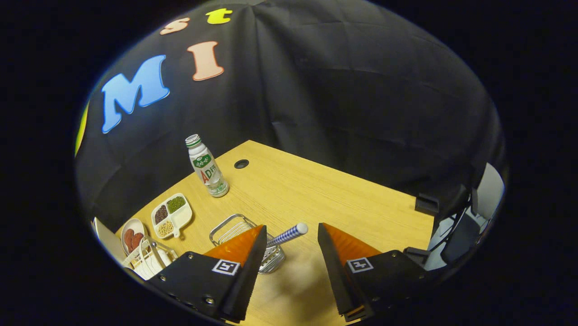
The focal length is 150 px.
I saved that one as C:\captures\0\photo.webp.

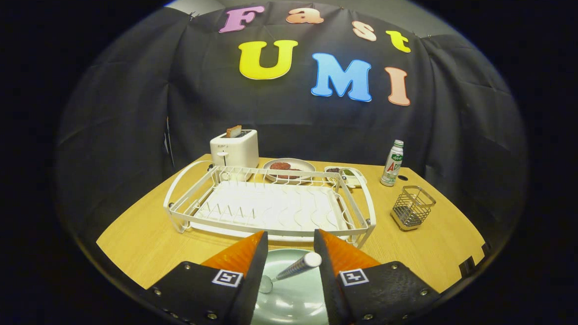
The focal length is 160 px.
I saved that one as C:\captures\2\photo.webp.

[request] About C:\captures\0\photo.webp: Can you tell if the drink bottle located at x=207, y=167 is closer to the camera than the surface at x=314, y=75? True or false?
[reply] True.
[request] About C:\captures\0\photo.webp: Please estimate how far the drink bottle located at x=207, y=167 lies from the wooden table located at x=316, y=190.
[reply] 28.7 centimeters.
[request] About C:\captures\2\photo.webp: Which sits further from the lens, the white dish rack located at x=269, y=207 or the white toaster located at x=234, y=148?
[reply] The white toaster.
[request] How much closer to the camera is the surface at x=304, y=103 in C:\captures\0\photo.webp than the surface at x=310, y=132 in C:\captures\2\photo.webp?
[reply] 13.3 centimeters.
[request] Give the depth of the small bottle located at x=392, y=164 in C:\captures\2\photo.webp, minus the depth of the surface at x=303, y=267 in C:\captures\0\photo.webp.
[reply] 32.0 centimeters.
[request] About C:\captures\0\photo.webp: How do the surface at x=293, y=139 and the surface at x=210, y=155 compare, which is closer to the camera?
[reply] The surface at x=210, y=155.
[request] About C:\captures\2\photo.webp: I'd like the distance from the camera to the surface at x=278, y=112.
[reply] 80.7 centimeters.
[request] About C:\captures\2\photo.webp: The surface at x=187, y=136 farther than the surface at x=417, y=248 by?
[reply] 59.2 centimeters.
